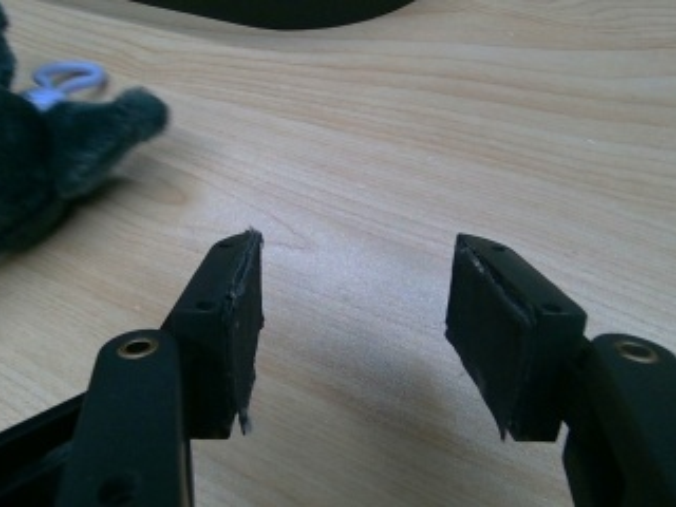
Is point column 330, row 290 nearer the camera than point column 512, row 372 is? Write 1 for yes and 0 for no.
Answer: 0
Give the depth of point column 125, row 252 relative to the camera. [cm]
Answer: 14.8
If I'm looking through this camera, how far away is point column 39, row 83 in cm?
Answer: 19.3
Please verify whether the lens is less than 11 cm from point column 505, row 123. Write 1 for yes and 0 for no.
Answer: 0
